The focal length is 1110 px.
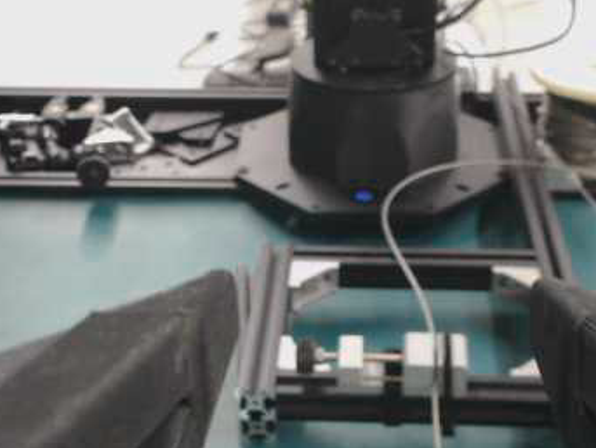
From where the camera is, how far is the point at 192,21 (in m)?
1.295

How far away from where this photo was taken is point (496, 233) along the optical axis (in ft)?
2.552

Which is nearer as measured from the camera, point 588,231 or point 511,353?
point 511,353

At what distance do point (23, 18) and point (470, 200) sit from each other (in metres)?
0.718

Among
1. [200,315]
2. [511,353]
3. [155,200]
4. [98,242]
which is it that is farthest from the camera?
[155,200]

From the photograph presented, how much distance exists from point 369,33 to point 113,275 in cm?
24.0

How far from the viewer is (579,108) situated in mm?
842

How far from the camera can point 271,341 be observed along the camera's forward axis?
1.983 feet

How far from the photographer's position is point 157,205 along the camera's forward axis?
0.828m

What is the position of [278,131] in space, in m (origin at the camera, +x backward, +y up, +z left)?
(-0.893, 0.075, 0.015)

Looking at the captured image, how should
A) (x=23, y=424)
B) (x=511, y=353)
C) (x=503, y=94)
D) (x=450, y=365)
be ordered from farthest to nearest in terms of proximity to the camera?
(x=503, y=94) > (x=511, y=353) > (x=450, y=365) > (x=23, y=424)

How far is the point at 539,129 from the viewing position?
89.7cm

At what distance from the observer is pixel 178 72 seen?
1.111 metres

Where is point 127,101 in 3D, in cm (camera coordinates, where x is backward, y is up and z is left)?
(-96.6, 10.5, 14.6)

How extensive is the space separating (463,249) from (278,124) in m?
0.217

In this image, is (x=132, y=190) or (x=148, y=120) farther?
(x=148, y=120)

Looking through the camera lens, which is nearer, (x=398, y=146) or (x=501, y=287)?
(x=501, y=287)

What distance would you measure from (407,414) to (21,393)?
0.476 m

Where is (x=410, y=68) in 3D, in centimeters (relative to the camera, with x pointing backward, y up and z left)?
(-78.5, 11.0, -8.0)

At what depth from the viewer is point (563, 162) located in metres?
0.868

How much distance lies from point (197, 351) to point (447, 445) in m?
0.453

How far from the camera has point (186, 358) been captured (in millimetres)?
139

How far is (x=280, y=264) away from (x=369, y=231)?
124 millimetres
